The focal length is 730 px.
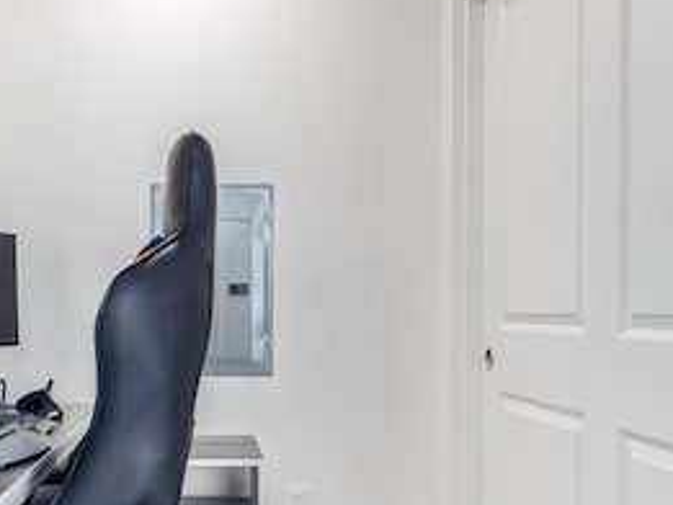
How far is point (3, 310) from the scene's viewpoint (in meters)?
2.00

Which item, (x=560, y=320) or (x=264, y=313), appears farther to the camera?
(x=264, y=313)

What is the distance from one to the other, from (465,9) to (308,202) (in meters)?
0.79

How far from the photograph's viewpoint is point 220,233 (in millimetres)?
2432

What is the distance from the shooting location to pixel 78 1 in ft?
7.86

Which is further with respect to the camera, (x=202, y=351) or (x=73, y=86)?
(x=73, y=86)

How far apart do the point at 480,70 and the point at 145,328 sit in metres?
1.76

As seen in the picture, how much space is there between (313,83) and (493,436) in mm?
1288

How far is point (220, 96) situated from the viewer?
8.09 ft

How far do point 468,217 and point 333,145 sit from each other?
1.65 feet

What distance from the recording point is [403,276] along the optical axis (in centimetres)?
254

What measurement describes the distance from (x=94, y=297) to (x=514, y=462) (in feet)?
4.60

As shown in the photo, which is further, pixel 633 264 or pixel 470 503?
pixel 470 503

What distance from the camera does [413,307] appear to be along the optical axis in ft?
8.34

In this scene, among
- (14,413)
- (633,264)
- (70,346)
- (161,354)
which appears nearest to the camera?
(161,354)

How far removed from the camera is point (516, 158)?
224 centimetres

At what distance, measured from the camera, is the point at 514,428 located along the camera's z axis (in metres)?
2.18

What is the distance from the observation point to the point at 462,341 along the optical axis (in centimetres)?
242

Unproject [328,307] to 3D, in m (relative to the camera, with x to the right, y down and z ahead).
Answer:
(-0.04, 0.19, 2.49)

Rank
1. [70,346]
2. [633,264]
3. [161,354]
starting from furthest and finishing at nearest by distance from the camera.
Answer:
[70,346] > [633,264] > [161,354]

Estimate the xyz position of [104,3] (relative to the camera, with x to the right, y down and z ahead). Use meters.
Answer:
(-0.79, -0.83, 2.41)

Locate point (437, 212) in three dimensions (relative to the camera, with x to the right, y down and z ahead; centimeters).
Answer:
(32, -13, 258)

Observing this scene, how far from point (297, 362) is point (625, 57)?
1331 mm
